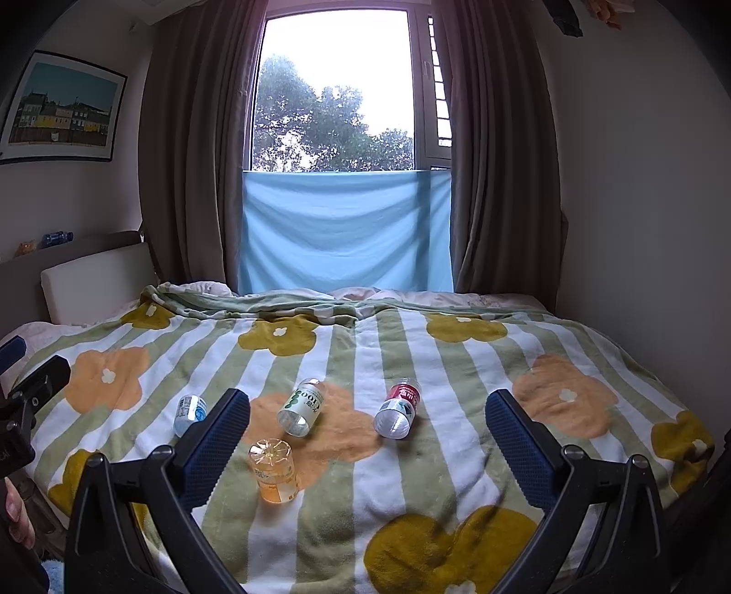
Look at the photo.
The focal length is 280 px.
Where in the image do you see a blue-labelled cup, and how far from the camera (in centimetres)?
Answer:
column 190, row 414, 40.4 cm
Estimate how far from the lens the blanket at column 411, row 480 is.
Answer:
34.8 cm
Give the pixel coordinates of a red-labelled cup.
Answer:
column 399, row 409
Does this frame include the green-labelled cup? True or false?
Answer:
true
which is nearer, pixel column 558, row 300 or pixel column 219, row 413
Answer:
pixel column 219, row 413
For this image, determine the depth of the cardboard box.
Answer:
not in view
